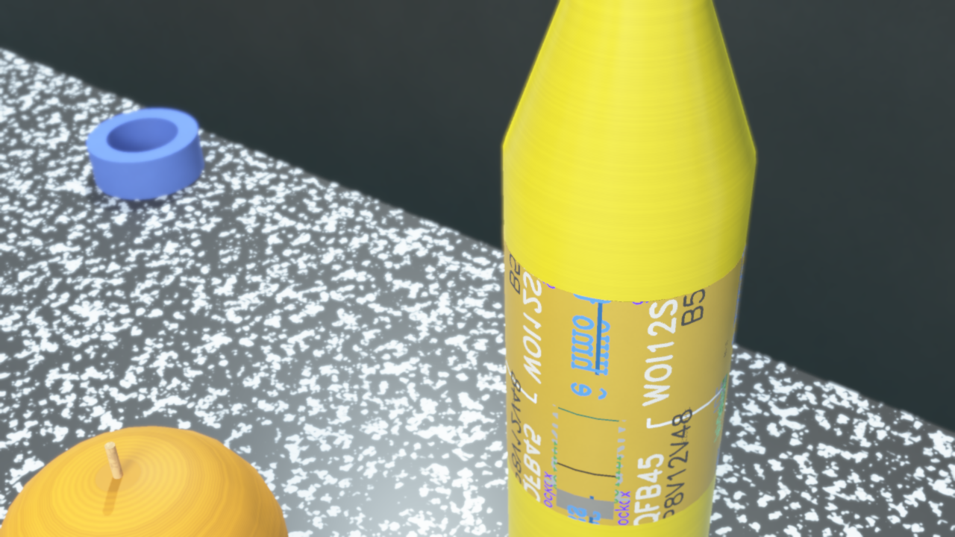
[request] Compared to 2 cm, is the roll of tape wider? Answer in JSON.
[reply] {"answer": true}
